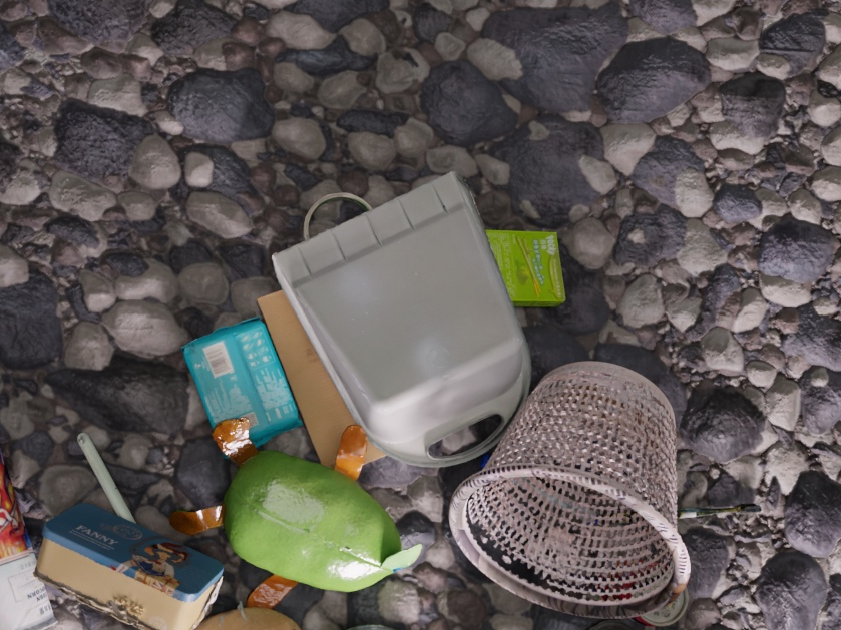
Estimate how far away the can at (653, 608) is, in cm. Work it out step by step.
Edge pixels: (602, 617), (685, 587)
Real size ≈ 9.5 cm
Size in pixels = √((685 - 602)² + (617 - 587)²) = 88 px
Focal length ≈ 920 px
Depth = focal length · real size / size in pixels = 920 · 9.5 / 88 = 99.3 cm
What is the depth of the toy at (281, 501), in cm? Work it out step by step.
Edge pixels: (169, 521), (394, 523)
Real size ≈ 23.1 cm
Size in pixels = √((394 - 169)² + (523 - 521)²) = 225 px
Depth = focal length · real size / size in pixels = 920 · 23.1 / 225 = 94.5 cm
